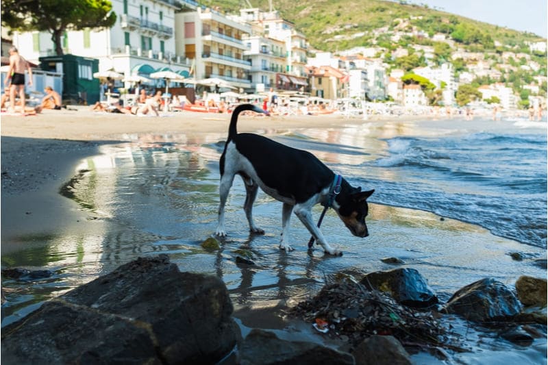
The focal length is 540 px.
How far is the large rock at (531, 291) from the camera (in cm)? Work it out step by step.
Edge pixels: (515, 289), (547, 289)
Physical size ≈ 21.3 cm
Size in the image = 547 - 515 = 32 px
Depth = focal length × physical size / size in the image = 540 × 21.3 / 32 = 359.4 cm
